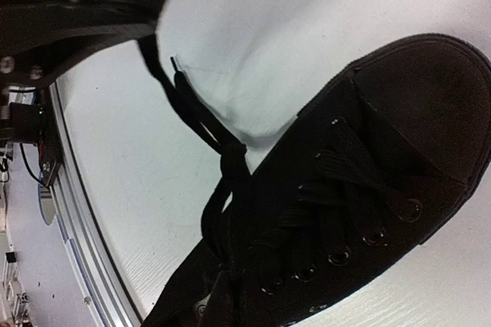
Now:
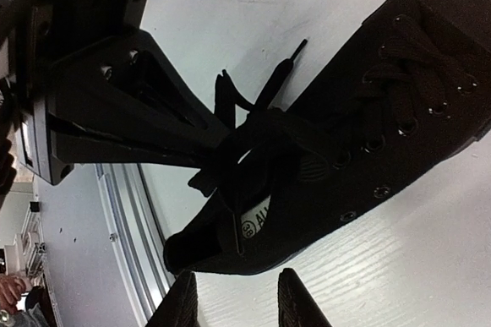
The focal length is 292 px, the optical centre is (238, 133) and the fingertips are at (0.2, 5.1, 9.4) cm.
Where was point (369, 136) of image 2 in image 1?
[300, 265]
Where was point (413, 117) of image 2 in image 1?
[346, 245]
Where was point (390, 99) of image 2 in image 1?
[320, 226]
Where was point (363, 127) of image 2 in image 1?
[294, 254]
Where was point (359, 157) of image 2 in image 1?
[291, 284]
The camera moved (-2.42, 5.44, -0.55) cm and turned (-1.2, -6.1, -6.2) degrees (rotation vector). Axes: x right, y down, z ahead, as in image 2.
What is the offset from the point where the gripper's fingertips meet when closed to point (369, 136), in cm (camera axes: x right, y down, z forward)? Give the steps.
Match in image 1: (300, 265)
Lens distortion: too large to triangulate
Depth by eye ~ 11.5 cm
Right of the camera ~ 5.6 cm
Down from the camera ~ 0.1 cm
Offset = (right, down, depth) - fingertips = (5.6, 0.1, 11.5) - (0.2, 5.1, 9.4) = (5.4, -5.0, 2.1) cm
Between the fingers? no
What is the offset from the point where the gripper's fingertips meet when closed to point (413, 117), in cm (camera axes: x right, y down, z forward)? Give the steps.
Match in image 1: (346, 245)
Lens distortion: too large to triangulate
Depth by eye ~ 10.6 cm
Right of the camera ~ 7.3 cm
Down from the camera ~ -0.7 cm
Offset = (right, down, depth) - fingertips = (7.3, -0.7, 10.6) - (0.2, 5.1, 9.4) = (7.1, -5.8, 1.2) cm
Between the fingers? no
